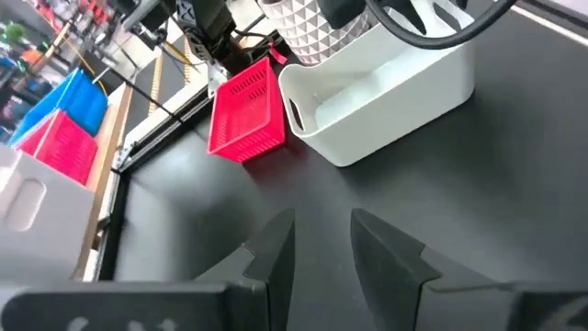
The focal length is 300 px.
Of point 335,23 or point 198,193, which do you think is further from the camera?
point 198,193

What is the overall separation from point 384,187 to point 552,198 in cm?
13.9

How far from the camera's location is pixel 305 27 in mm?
410

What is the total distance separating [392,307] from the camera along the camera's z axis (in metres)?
0.070

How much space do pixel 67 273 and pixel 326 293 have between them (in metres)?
0.248

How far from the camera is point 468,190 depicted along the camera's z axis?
27.2cm

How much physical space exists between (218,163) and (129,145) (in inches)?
12.99

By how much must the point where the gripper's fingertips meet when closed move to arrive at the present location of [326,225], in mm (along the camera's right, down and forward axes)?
(24, 45, 225)

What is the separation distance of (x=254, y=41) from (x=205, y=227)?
0.382 metres

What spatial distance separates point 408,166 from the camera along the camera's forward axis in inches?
12.42

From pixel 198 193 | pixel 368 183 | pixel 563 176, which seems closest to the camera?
pixel 563 176

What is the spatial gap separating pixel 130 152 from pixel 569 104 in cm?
75.4

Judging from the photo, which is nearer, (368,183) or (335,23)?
(335,23)

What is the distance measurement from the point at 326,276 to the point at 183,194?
319 mm

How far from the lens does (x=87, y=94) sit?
0.478 meters

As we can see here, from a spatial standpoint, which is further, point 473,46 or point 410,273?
point 473,46

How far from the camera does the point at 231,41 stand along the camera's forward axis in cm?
54.9

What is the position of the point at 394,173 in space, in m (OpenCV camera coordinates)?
(0.106, 0.005, 0.320)

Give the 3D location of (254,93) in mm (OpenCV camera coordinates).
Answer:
(-73, -131, 521)

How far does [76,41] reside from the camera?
11.904ft

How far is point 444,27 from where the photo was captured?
0.316m

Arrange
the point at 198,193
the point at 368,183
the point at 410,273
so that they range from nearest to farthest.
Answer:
the point at 410,273 < the point at 368,183 < the point at 198,193

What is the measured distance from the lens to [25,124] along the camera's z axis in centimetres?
50.4

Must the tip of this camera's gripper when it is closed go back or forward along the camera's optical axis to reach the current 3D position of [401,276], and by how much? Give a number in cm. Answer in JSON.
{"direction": "back", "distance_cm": 4.4}

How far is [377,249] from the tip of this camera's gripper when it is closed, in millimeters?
33

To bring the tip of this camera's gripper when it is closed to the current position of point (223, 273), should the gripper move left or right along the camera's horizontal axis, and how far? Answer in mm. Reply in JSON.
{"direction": "left", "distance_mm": 25}

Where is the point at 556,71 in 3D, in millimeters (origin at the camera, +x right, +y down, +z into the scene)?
(248, -92, 281)
